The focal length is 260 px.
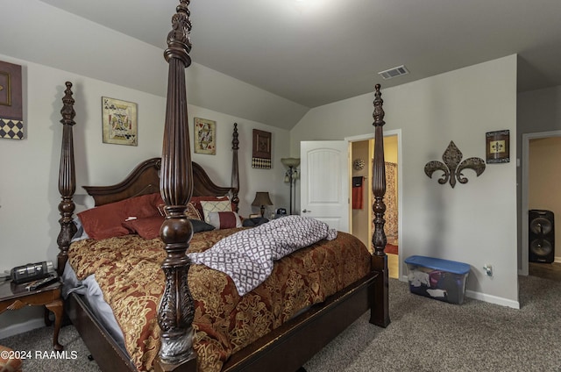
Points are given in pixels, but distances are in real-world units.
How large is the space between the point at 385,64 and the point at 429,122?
100cm

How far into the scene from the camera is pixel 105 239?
7.79 ft

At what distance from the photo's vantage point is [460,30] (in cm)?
239

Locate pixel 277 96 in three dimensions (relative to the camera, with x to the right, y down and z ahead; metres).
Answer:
(-0.05, -1.43, 4.14)

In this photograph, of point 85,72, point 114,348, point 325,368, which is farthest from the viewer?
point 85,72

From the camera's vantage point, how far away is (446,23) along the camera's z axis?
2.29 m

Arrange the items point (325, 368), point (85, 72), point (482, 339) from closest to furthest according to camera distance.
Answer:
point (325, 368), point (482, 339), point (85, 72)

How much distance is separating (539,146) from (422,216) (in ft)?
10.5

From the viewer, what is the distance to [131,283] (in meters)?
1.31

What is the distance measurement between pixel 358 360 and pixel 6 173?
3306 millimetres

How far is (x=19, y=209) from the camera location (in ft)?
7.73

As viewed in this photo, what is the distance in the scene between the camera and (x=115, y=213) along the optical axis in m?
2.64

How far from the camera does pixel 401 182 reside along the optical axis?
12.1 ft

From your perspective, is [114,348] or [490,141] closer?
[114,348]

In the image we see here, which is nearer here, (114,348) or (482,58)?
(114,348)

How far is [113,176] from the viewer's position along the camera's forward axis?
2.95 meters

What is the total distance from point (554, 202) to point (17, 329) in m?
7.50

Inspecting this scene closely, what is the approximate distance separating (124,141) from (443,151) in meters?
3.89

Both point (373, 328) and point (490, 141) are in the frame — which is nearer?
point (373, 328)

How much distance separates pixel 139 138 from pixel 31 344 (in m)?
2.16

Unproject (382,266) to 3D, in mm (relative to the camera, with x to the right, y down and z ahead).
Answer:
(935, 734, 2393)

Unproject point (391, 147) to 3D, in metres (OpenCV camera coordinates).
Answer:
(2.78, -0.96, 6.55)

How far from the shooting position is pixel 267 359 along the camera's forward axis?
4.49 ft
